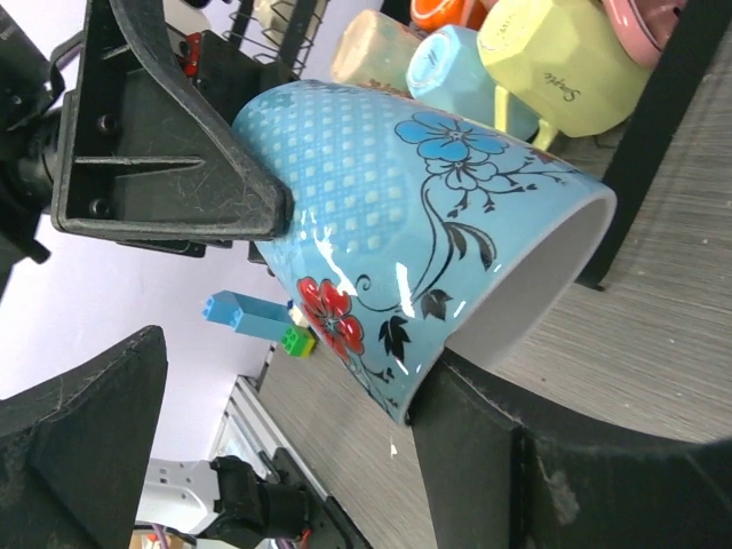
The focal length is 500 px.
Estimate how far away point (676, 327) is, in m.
0.33
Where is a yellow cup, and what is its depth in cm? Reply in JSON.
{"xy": [556, 60], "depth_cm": 32.2}
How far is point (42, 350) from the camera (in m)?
0.75
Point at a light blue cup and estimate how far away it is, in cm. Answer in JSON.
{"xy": [442, 239], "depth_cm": 10.8}
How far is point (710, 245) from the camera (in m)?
0.32
